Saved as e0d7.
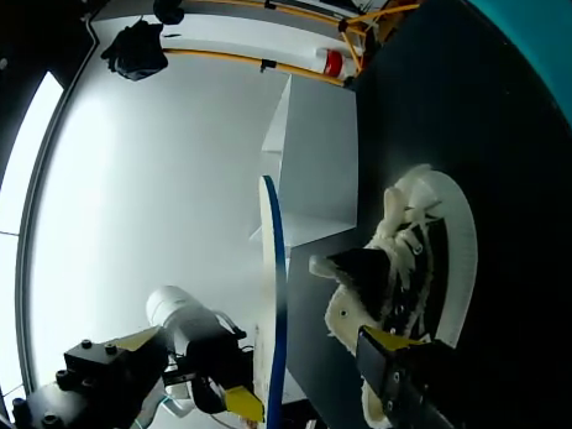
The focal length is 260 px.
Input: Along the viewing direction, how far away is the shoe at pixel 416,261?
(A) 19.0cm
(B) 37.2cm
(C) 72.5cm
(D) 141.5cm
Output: (A)
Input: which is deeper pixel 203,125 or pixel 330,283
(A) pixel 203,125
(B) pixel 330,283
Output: (A)
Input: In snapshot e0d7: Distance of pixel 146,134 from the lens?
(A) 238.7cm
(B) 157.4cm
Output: (B)
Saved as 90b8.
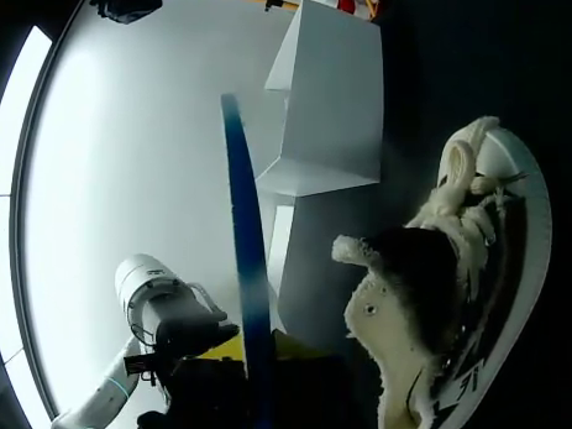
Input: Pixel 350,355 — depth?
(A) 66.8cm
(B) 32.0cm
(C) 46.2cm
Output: (B)
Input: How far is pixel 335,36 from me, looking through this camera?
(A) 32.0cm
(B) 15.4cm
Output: (A)
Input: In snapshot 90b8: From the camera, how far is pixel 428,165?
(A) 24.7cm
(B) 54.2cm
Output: (A)
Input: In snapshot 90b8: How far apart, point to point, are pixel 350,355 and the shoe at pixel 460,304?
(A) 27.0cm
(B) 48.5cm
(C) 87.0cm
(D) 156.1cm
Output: (A)
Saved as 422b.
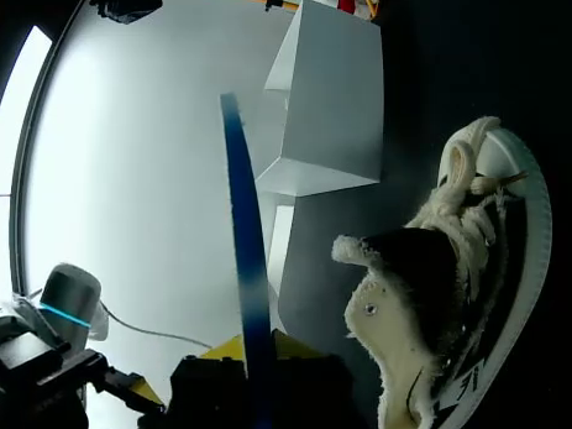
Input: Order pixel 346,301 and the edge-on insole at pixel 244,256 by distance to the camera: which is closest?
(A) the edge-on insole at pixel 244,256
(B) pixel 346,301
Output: (A)
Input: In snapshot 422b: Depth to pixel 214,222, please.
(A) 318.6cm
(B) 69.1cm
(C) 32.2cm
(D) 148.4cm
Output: (D)
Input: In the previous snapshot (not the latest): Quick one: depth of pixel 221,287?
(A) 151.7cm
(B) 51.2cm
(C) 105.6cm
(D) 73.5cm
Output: (A)
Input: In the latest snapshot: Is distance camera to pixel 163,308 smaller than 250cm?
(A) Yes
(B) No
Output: (A)
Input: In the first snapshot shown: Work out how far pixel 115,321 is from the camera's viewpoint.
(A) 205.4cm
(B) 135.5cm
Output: (B)
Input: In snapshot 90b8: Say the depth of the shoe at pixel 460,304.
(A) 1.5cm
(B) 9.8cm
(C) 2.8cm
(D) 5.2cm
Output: (B)
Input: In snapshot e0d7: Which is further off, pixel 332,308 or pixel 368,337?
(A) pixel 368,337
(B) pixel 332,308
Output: (B)
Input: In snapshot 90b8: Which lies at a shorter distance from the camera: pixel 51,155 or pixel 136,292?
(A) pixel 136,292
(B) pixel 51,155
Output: (A)
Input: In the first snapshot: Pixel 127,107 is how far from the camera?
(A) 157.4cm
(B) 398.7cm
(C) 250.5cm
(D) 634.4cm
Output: (A)
